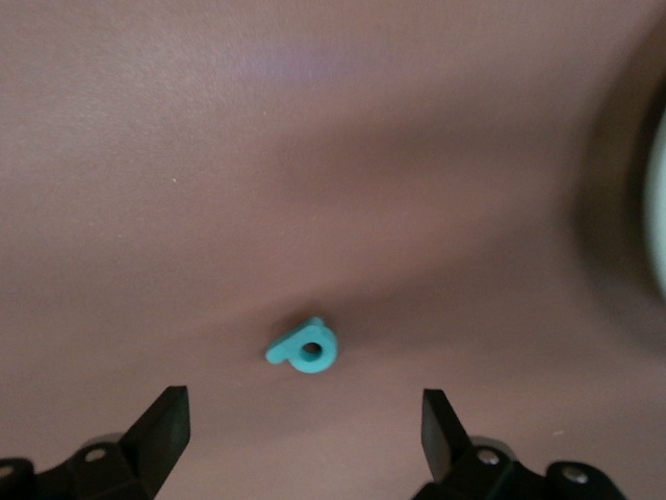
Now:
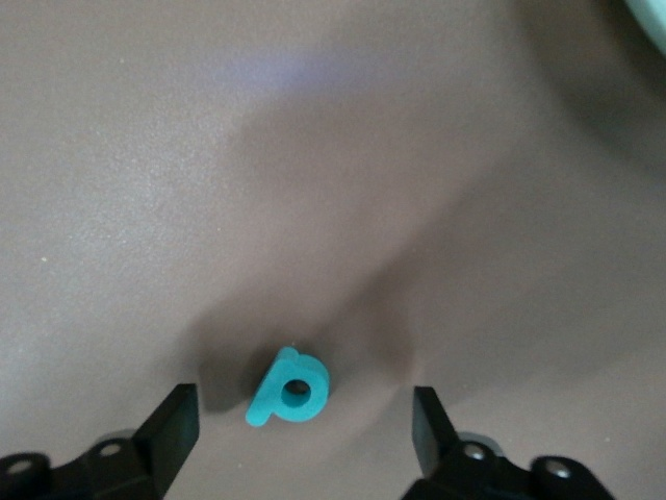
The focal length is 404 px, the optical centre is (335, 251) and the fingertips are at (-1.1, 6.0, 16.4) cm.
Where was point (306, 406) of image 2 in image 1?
[316, 362]
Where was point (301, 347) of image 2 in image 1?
[322, 319]
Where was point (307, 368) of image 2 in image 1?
[323, 336]
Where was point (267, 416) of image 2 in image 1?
[284, 364]
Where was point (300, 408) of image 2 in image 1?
[311, 363]
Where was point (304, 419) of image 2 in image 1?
[312, 371]
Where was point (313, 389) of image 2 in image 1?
[324, 351]
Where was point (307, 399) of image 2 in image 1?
[318, 357]
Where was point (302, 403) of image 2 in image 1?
[313, 360]
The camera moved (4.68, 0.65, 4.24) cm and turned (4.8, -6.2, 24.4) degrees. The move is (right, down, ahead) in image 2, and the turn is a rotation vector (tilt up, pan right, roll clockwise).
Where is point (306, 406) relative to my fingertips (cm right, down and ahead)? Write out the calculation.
Same point in image 1: (316, 362)
Lens distortion: small
Without the rotation = (316, 362) rotated by (-4.8, 6.2, -24.4) degrees = (415, 388)
Shift in x = 415 - 306 = 109 px
Pixels from centre = 415 - 335 = 80 px
Depth = (focal length * move right - pixels from centre * move ahead) / shift = (404 * 4.68 - 80 * 4.24) / 109 = (1890.72 - 339.2) / 109 = 1551.52 / 109 = 14.2 cm
Right of the camera = (x - centre x) * depth / focal length = (306 - 335) * 14.2 / 404 = -1.0 cm
Down from the camera = (y - centre y) * depth / focal length = (406 - 251) * 14.2 / 404 = 5.4 cm
Offset = (right, down, depth) - fingertips = (-1.0, 5.4, 14.2) - (-1.1, 6.0, 16.4) = (0.1, -0.6, -2.2) cm
Is that point where the fingertips would close? yes
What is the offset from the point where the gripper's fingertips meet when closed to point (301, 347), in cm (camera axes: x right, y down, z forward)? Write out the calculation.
Same point in image 1: (322, 319)
Lens distortion: small
Without the rotation = (322, 319) rotated by (-4.8, 6.2, -24.4) degrees = (402, 344)
Shift in x = 402 - 301 = 101 px
Pixels from centre = 402 - 335 = 67 px
Depth = (focal length * move right - pixels from centre * move ahead) / shift = (404 * 4.68 - 67 * 4.24) / 101 = (1890.72 - 284.08) / 101 = 1606.64 / 101 = 15.9 cm
Right of the camera = (x - centre x) * depth / focal length = (301 - 335) * 15.9 / 404 = -1.3 cm
Down from the camera = (y - centre y) * depth / focal length = (347 - 251) * 15.9 / 404 = 3.8 cm
Offset = (right, down, depth) - fingertips = (-1.3, 3.8, 15.9) - (-1.1, 6.0, 16.4) = (-0.2, -2.2, -0.5) cm
Is that point where the fingertips would close? no
